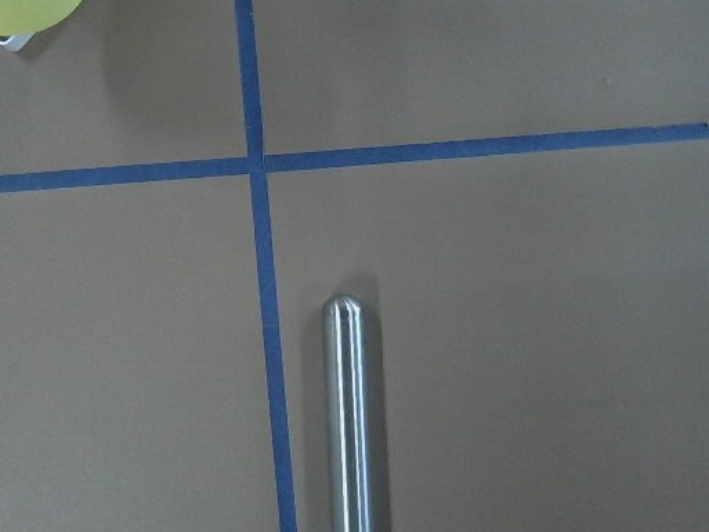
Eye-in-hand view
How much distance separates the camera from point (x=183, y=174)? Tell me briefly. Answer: 35.9 centimeters from the camera.
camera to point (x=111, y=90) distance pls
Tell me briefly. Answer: Estimated at 35.2 centimeters.
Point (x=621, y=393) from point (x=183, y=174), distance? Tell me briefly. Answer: 28.7 centimeters
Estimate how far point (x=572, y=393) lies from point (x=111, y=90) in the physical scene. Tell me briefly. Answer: My estimate is 31.9 centimeters.
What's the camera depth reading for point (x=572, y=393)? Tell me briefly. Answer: Point (x=572, y=393) sits about 38.8 centimeters away.
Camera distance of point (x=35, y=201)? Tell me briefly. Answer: I'd estimate 35.1 centimeters.
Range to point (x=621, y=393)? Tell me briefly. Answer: It's 39.1 centimeters away.
